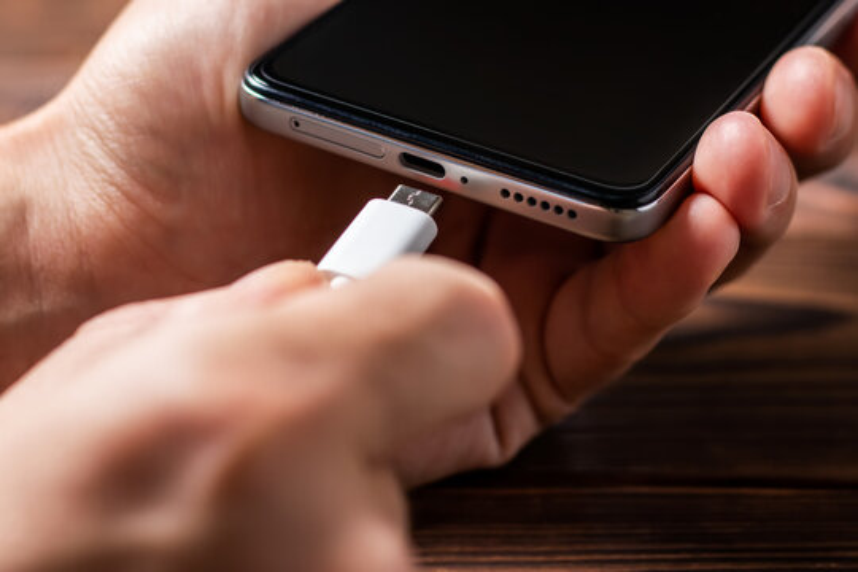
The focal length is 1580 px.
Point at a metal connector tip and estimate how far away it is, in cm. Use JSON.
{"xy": [417, 199], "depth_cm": 23.9}
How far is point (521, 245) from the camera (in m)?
0.287
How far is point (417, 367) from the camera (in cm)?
17.3
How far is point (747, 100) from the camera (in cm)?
26.3
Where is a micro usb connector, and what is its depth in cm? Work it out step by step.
Pixel: (383, 235)
Opposite edges: (326, 274), (440, 197)
Span in pixels = √((440 − 326)² + (274 − 197)²) = 138 px
Physical span ≈ 1.9 cm
Depth = focal length × physical span / span in pixels = 1580 × 1.9 / 138 = 21.8 cm
